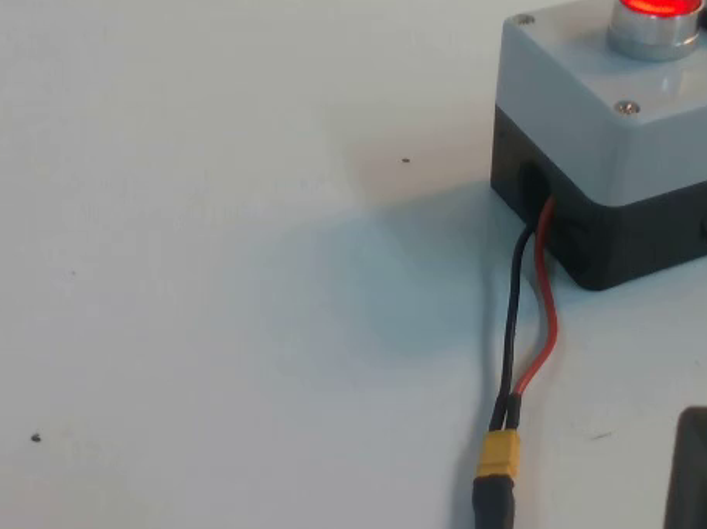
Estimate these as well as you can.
Pixel (x=184, y=6) is at a depth of 46.9 centimetres.
Of pixel (x=381, y=215) and pixel (x=259, y=404), the one nearer the lens is pixel (x=259, y=404).
Looking at pixel (x=218, y=14) and pixel (x=472, y=336), the one further back is pixel (x=218, y=14).
The range from the camera to pixel (x=78, y=486) is 26.0 centimetres.
Relative to the camera, pixel (x=147, y=225) sits at a depth of 34.3 centimetres.
